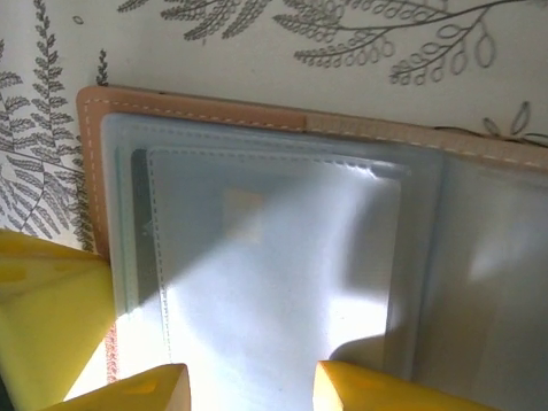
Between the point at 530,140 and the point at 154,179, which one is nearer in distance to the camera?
the point at 530,140

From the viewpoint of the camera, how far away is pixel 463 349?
0.087m

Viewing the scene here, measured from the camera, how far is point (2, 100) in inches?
4.96

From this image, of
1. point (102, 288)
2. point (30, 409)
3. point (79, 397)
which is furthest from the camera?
point (102, 288)

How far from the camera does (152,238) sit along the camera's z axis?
10.6 centimetres

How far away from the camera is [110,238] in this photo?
110mm

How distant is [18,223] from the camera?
14.0cm

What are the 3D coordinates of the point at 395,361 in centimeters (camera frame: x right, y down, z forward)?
(2.4, 3.1, 9.0)

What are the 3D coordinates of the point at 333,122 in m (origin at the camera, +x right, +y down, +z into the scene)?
(0.011, -0.016, 0.085)

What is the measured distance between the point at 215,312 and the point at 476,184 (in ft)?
0.202

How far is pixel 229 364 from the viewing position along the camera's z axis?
10.7cm

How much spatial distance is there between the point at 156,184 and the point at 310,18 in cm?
4.8

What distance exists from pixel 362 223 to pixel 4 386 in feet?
0.263

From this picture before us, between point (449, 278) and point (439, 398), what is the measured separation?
2.1cm

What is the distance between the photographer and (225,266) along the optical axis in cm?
9.9

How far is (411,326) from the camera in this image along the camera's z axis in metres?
0.087

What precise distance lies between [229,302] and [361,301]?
0.030 m

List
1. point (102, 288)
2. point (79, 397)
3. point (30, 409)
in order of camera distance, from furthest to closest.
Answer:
point (102, 288), point (30, 409), point (79, 397)

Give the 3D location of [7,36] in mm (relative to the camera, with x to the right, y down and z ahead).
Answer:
(-72, -46, 118)

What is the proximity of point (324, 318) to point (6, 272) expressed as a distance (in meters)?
0.074

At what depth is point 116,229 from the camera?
0.107 m

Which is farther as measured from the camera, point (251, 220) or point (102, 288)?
point (102, 288)

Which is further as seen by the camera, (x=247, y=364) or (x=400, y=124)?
(x=247, y=364)
